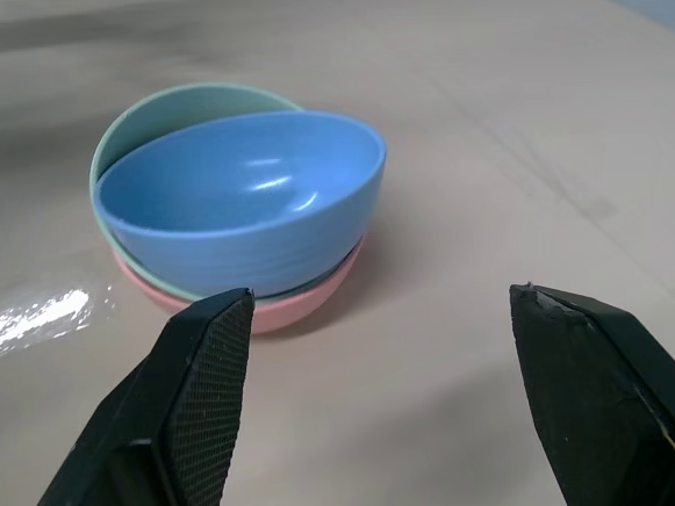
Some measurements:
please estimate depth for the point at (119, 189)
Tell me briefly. The point at (119, 189) appears at a camera distance of 224 mm.
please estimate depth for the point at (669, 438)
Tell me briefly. The point at (669, 438) appears at a camera distance of 57 mm.
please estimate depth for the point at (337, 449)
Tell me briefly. The point at (337, 449) appears at a camera distance of 216 mm.
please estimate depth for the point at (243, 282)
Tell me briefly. The point at (243, 282) appears at a camera distance of 192 mm.
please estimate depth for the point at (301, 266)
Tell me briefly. The point at (301, 266) appears at a camera distance of 198 mm.
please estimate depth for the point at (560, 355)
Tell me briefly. The point at (560, 355) appears at a camera distance of 78 mm.
